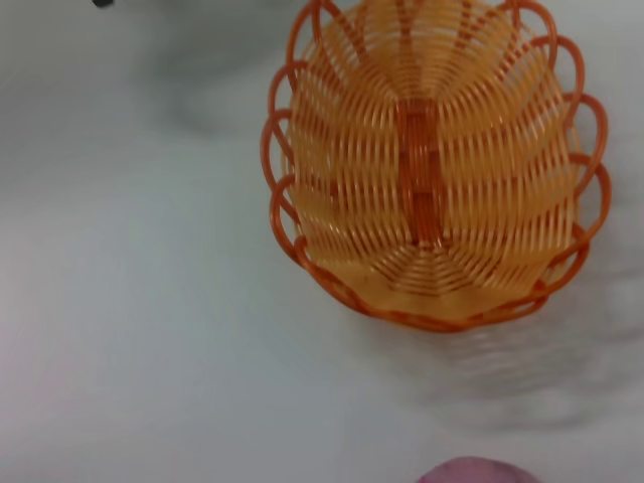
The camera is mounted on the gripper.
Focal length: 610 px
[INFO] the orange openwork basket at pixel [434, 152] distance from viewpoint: 270 mm.
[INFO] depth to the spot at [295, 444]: 224 mm.
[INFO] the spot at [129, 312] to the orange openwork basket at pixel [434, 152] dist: 147 mm.
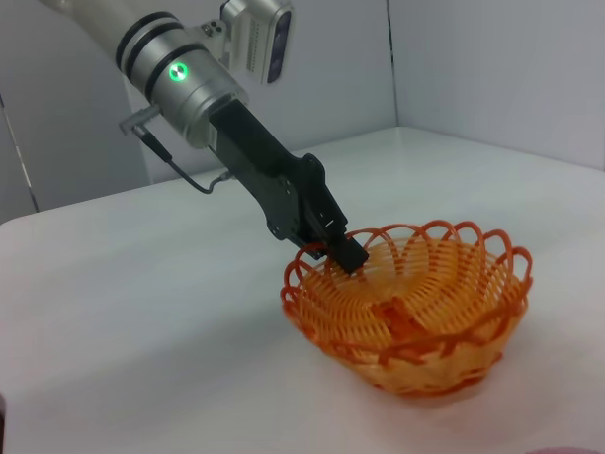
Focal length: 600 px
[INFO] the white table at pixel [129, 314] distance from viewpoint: 473 mm.
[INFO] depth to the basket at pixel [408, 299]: 388 mm.
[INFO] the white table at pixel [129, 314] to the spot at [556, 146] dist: 481 mm.
